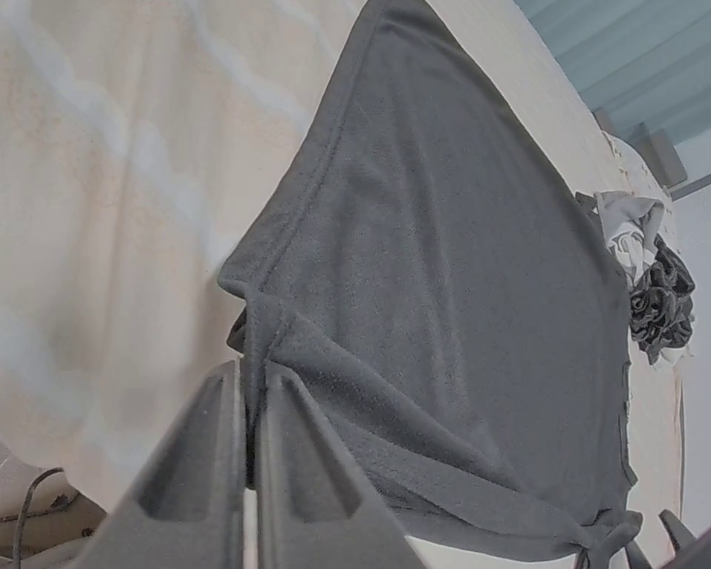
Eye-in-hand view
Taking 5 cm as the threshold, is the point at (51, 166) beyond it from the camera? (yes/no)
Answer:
Yes
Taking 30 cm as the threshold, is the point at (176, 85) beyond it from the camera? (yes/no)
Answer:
No
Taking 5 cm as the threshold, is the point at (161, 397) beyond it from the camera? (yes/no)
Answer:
Yes
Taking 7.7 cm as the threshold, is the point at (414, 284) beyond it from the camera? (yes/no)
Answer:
Yes
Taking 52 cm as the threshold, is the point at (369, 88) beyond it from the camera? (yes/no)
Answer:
No
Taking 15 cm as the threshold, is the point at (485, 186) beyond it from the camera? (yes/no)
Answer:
Yes
